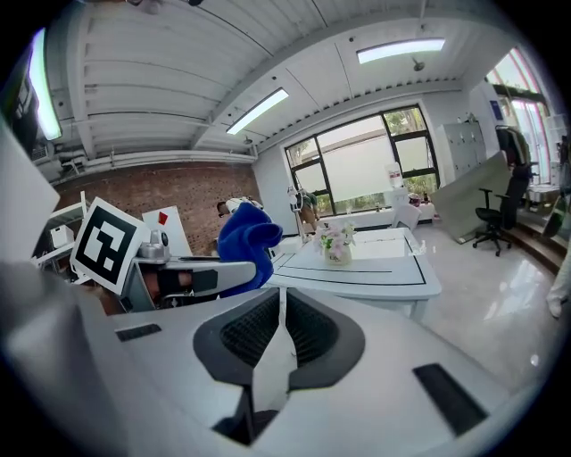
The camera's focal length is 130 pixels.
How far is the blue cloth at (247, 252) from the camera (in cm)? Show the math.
Physical span ~ 7.2 cm
Opposite edges: (218, 245), (270, 258)
Apparent span = sqrt((270 - 218)**2 + (258 - 245)**2) = 54 px
Depth = focal length * physical span / apparent span = 130 * 7.2 / 54 = 17.3 cm
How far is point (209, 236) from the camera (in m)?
2.767
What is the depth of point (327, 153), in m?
3.093
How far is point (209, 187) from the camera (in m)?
2.857
